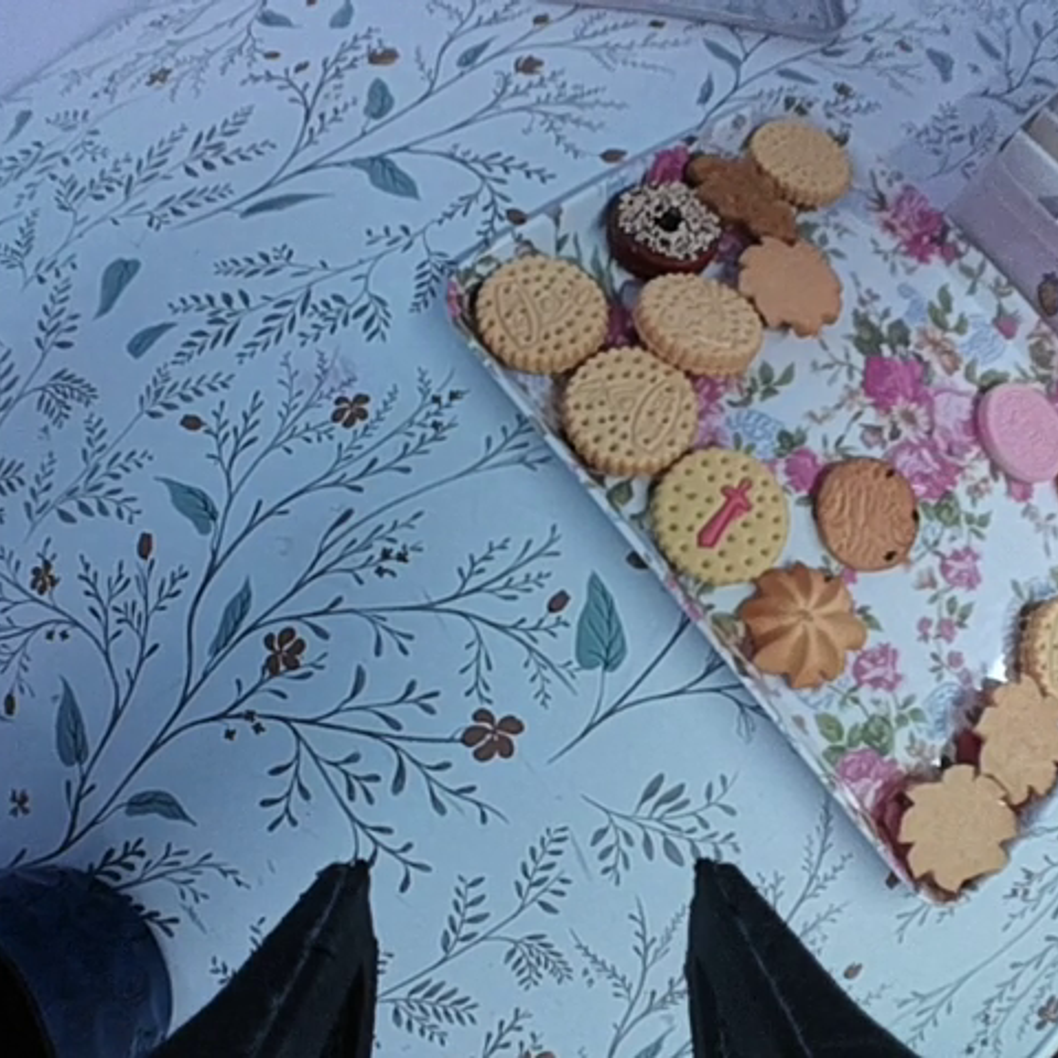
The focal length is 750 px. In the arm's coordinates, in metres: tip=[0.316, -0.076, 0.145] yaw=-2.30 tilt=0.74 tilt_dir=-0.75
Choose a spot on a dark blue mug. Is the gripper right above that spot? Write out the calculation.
Dark blue mug: pixel (14, 964)
Spot straight below the gripper: (523, 807)
Offset right in the picture ≈ -0.129 m
Offset up in the picture ≈ -0.045 m
Picture right, in the arm's axes = (cos(yaw), sin(yaw)) = (cos(-2.30), sin(-2.30)) = (-0.666, -0.746)
Picture up, in the arm's axes = (-sin(yaw), cos(yaw)) = (0.746, -0.666)
Move = offset right · picture right + offset up · picture up = -0.129 · (-0.666, -0.746) + (-0.045) · (0.746, -0.666) = (0.052, 0.126) m
Goal = tip + move = (0.316, -0.076) + (0.052, 0.126) = (0.368, 0.050) m
Length of the move = √(0.052² + 0.126²) = 0.136 m
Lined up (within 0.02 m)? 0.136 ≥ 0.02, so no
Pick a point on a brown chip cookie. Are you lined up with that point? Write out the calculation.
Brown chip cookie: pixel (867, 505)
Spot straight below the gripper: (523, 807)
Offset right in the picture ≈ 0.122 m
Offset up in the picture ≈ 0.100 m
Picture right, in the arm's axes = (cos(yaw), sin(yaw)) = (cos(-2.30), sin(-2.30)) = (-0.666, -0.746)
Picture up, in the arm's axes = (-sin(yaw), cos(yaw)) = (0.746, -0.666)
Move = offset right · picture right + offset up · picture up = 0.122 · (-0.666, -0.746) + 0.100 · (0.746, -0.666) = (-0.007, -0.158) m
Goal = tip + move = (0.316, -0.076) + (-0.007, -0.158) = (0.309, -0.234) m
Length of the move = √((-0.007)² + (-0.158)²) = 0.158 m
Lined up (within 0.02 m)? 0.158 ≥ 0.02, so no
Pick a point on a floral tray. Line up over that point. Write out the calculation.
Floral tray: pixel (935, 329)
Spot straight below the gripper: (523, 807)
Offset right in the picture ≈ 0.175 m
Offset up in the picture ≈ 0.181 m
Picture right, in the arm's axes = (cos(yaw), sin(yaw)) = (cos(-2.30), sin(-2.30)) = (-0.666, -0.746)
Picture up, in the arm's axes = (-sin(yaw), cos(yaw)) = (0.746, -0.666)
Move = offset right · picture right + offset up · picture up = 0.175 · (-0.666, -0.746) + 0.181 · (0.746, -0.666) = (0.018, -0.251) m
Goal = tip + move = (0.316, -0.076) + (0.018, -0.251) = (0.334, -0.327) m
Length of the move = √(0.018² + (-0.251)²) = 0.252 m
Lined up before the move (within 0.02 m)? 0.252 ≥ 0.02, so no
